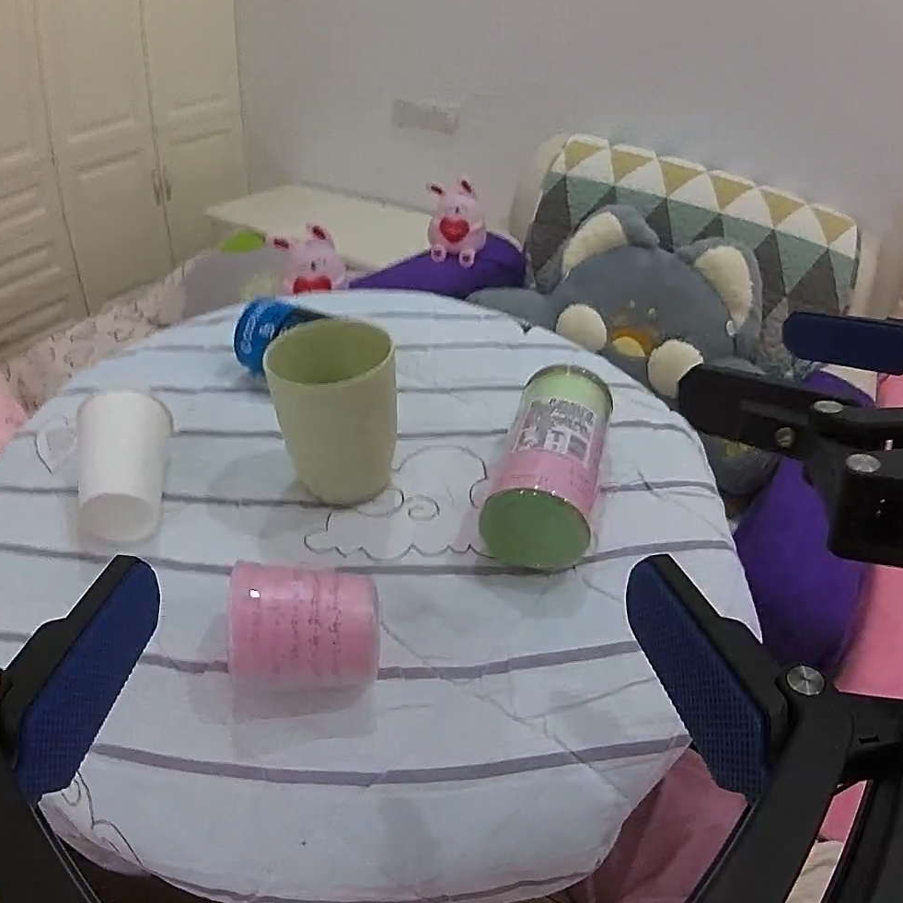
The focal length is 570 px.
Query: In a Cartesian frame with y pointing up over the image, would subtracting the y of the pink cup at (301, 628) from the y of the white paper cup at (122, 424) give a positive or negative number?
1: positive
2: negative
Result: 1
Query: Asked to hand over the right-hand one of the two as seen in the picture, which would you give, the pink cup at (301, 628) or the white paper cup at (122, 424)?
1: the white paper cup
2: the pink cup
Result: 2
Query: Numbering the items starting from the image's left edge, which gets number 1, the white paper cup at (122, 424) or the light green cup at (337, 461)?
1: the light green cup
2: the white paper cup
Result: 2
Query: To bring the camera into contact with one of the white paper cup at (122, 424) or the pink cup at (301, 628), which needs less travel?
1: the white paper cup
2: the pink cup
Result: 2
